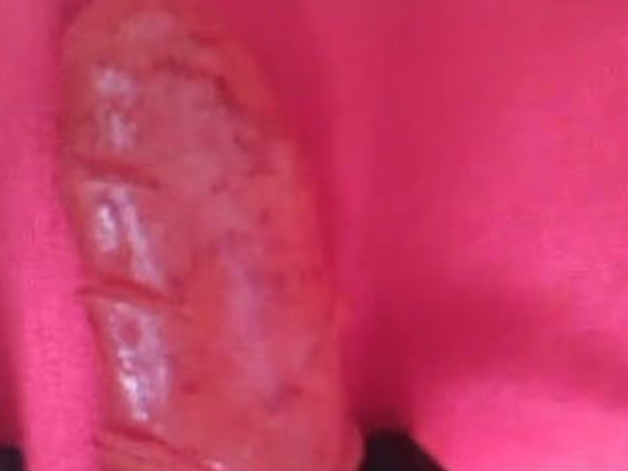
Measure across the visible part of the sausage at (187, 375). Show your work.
Real size ≈ 2.6 cm
Edges: (103, 384), (340, 359)
Apparent size = √((340 - 103)² + (384 - 359)²) = 238 px
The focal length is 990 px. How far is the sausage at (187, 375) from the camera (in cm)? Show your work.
Depth = focal length × real size / apparent size = 990 × 2.6 / 238 = 10.8 cm
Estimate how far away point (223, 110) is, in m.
0.103
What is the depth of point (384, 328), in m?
0.120
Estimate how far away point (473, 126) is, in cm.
11.5
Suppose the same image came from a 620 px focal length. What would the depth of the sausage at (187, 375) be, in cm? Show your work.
Depth = focal length × real size / apparent size = 620 × 2.6 / 238 = 6.8 cm
